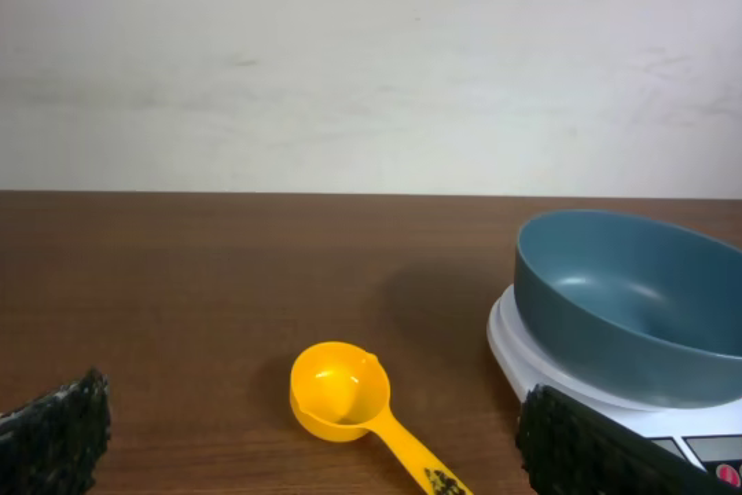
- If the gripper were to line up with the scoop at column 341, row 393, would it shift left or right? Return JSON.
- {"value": "right"}
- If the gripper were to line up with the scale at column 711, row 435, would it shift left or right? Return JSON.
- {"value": "right"}
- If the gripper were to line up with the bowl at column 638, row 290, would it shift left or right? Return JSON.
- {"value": "right"}
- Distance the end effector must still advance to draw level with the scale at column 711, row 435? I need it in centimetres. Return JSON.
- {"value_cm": 12.5}
